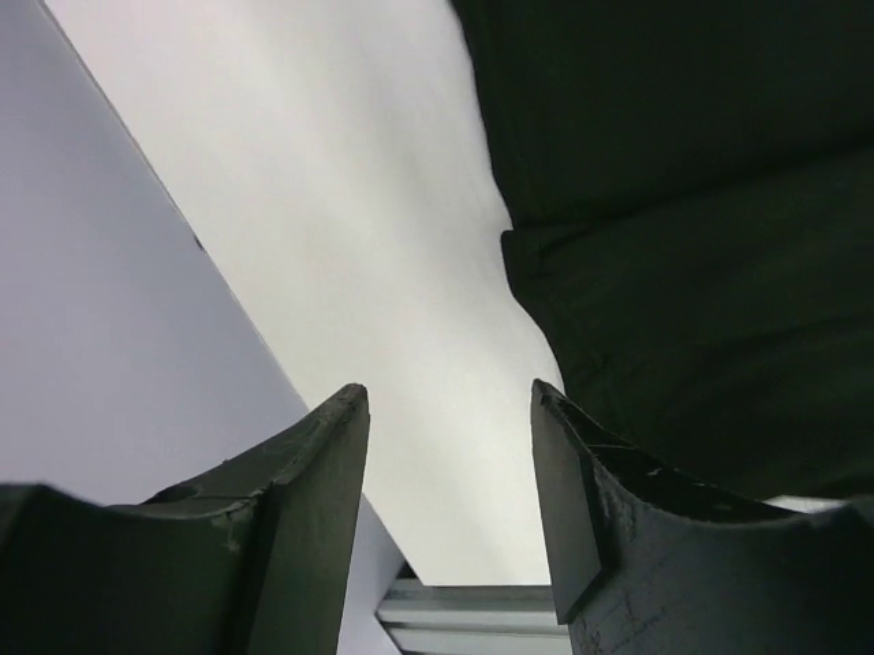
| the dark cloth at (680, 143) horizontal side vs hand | right |
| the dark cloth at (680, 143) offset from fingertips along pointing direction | 69 millimetres |
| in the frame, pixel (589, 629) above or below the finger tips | below |
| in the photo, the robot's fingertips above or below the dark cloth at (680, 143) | below |
